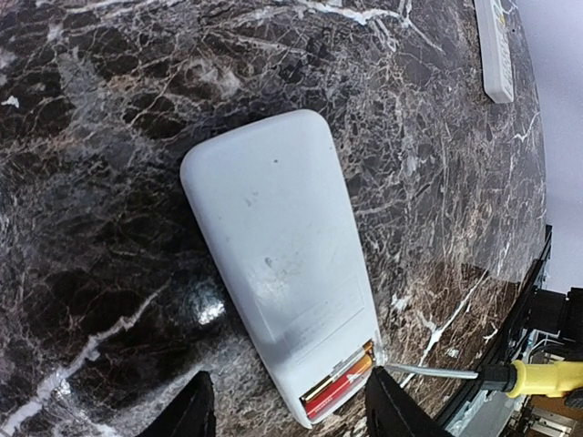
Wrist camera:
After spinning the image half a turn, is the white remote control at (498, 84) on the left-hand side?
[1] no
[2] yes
[2] yes
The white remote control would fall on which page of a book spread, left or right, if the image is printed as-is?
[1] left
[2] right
[2] right
